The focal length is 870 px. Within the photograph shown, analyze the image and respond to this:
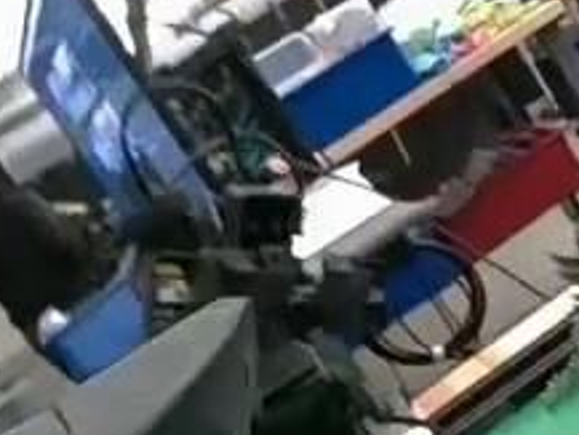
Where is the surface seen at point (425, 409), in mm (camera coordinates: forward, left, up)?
(936, -149, -208)

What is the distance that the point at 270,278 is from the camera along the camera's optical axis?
609mm

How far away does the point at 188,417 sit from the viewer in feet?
0.28

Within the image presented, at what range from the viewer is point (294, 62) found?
312.9 centimetres

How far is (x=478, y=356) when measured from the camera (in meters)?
1.00

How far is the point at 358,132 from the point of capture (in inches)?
116.17

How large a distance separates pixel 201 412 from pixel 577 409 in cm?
76.4

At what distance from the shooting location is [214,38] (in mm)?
1624

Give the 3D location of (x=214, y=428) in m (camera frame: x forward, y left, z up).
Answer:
(0.093, 0.008, -0.022)

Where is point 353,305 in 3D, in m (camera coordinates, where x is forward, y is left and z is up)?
(0.629, -0.048, -0.063)

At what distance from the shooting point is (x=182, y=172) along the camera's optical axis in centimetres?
104.5

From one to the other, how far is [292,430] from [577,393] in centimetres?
27.2

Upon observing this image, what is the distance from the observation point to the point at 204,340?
9.4cm

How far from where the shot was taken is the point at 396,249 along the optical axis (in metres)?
1.29
